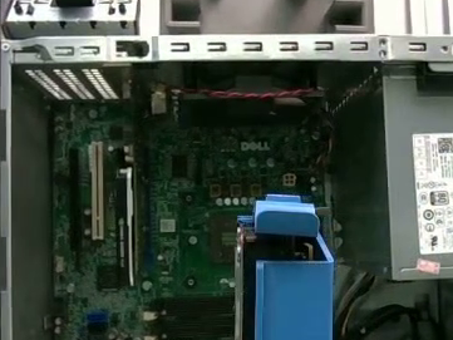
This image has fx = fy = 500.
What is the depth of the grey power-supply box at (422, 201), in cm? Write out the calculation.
Real size ~ 13.0 cm
Edge pixels: (419, 75), (424, 277)
Apparent size = sqrt((424 - 419)**2 + (277 - 75)**2) = 202 px
Depth = focal length * real size / apparent size = 500 * 13.0 / 202 = 32.2 cm
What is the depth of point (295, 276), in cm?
12.6
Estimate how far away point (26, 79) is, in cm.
36.7
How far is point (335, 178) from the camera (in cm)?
44.8
